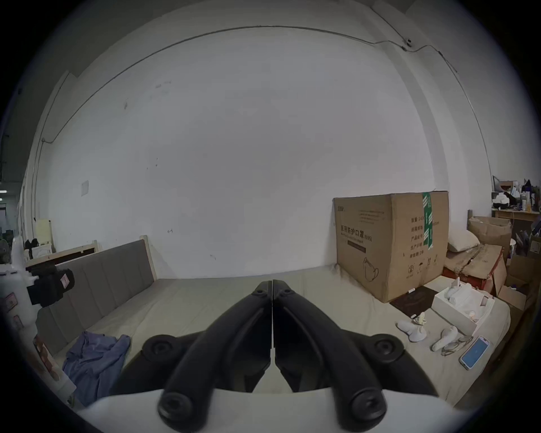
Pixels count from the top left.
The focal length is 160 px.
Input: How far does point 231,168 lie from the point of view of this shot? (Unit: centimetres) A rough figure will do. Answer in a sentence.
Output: The estimated depth of point 231,168 from the camera is 108 cm.
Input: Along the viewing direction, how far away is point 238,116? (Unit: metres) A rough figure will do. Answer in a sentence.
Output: Relative to the camera, point 238,116 sits at a depth of 1.05 m.
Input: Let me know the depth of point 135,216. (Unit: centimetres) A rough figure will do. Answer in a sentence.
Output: From the lens, point 135,216 is about 107 cm away.
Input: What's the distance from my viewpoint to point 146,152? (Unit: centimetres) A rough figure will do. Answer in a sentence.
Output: Along the camera's viewing axis, point 146,152 is 104 cm out.
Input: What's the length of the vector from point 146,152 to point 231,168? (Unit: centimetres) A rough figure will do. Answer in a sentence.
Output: The distance separating point 146,152 and point 231,168 is roughly 82 cm.
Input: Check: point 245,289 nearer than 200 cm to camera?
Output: Yes
